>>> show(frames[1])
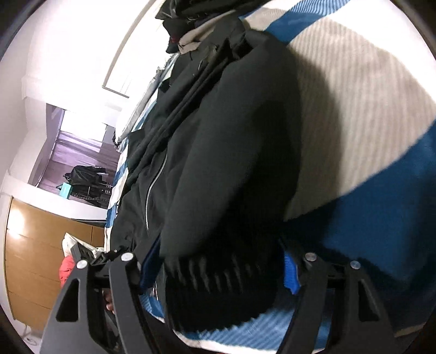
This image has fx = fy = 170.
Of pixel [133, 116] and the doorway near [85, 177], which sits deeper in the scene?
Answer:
the doorway near [85, 177]
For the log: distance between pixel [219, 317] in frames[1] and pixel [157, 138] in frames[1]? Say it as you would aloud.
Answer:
thirty-seven centimetres
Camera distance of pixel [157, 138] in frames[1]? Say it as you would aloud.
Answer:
thirty-seven centimetres
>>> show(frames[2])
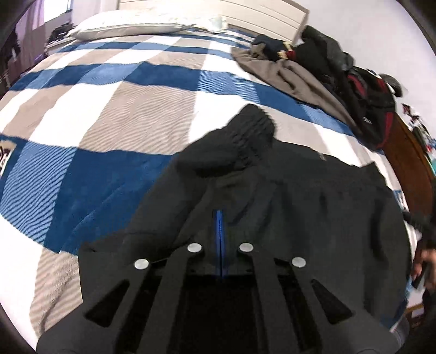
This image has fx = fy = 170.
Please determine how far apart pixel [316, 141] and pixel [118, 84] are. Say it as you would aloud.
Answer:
forty-six centimetres
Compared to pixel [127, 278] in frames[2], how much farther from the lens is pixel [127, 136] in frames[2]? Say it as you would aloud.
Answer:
fifteen centimetres
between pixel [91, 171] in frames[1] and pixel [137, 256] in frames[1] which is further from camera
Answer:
pixel [91, 171] in frames[1]
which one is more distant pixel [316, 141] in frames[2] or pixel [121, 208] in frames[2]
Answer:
pixel [316, 141] in frames[2]
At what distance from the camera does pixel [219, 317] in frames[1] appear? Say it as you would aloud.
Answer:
seven centimetres
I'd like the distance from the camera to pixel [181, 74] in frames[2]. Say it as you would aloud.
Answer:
thirty-five centimetres
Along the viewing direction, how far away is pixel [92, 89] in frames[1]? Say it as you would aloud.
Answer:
one hundred sixty-one centimetres
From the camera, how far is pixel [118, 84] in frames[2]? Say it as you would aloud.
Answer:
twenty-seven centimetres
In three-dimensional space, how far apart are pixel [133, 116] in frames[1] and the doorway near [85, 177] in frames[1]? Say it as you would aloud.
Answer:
two hundred two centimetres
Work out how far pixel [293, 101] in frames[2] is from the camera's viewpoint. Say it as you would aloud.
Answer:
forty-three centimetres
